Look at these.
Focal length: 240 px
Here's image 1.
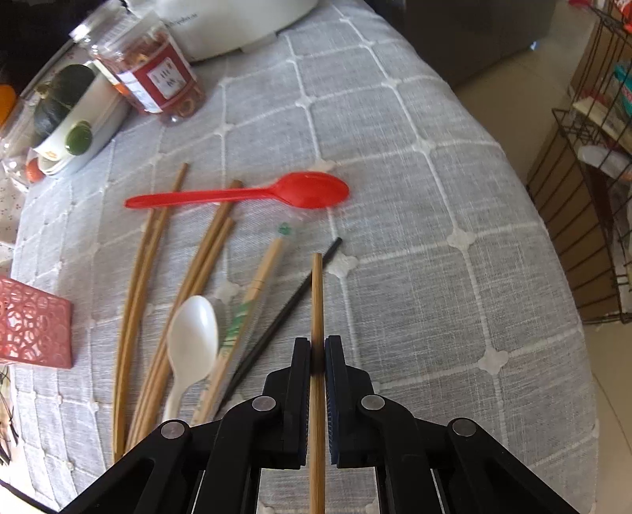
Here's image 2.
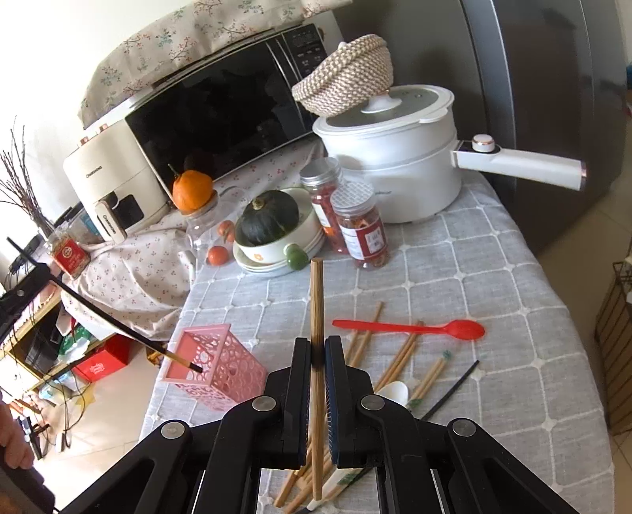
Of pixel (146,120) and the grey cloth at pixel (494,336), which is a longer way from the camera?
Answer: pixel (146,120)
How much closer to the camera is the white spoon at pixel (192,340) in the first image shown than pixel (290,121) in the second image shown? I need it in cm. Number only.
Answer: 42.4
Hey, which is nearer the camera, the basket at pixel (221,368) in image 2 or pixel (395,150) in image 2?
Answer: basket at pixel (221,368) in image 2
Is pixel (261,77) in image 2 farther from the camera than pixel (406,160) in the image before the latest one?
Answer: yes
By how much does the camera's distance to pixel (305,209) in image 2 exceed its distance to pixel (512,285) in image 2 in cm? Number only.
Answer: 16.2
